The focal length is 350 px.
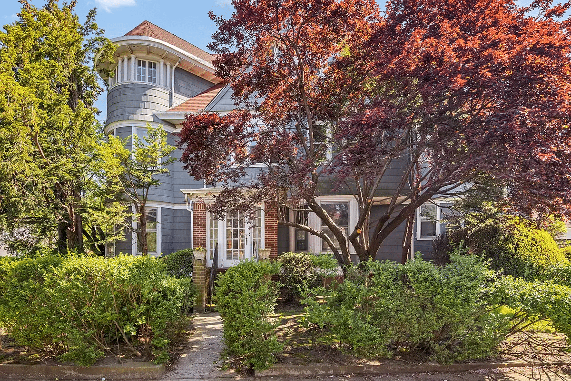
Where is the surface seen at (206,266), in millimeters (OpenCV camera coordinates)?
(-2129, 2052, 9398)

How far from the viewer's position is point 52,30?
947 centimetres

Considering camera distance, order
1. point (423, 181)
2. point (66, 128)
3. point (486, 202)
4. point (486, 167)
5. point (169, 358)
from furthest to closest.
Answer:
1. point (423, 181)
2. point (66, 128)
3. point (486, 202)
4. point (169, 358)
5. point (486, 167)

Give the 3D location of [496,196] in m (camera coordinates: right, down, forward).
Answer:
(4.11, 0.12, 6.82)

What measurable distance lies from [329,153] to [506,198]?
509cm

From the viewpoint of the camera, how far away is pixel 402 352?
5.22 m

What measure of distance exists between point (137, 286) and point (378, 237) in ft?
14.6

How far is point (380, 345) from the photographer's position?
15.7 feet

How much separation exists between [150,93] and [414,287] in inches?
465

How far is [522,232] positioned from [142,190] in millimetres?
11065

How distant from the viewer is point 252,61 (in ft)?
23.7

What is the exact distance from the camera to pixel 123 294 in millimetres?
5039

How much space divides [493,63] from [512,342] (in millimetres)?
4218

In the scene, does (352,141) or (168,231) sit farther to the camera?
(168,231)

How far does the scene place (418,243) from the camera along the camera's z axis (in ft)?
39.4

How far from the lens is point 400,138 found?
6418 mm

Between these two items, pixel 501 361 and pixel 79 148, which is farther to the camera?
pixel 79 148

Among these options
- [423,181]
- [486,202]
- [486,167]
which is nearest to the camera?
[486,167]

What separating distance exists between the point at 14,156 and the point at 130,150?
4427 mm

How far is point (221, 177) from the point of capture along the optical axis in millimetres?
7613

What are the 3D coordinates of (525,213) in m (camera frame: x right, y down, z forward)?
(3.97, 0.37, 5.79)

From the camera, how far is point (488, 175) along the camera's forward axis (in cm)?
596

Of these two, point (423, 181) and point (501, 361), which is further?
point (423, 181)
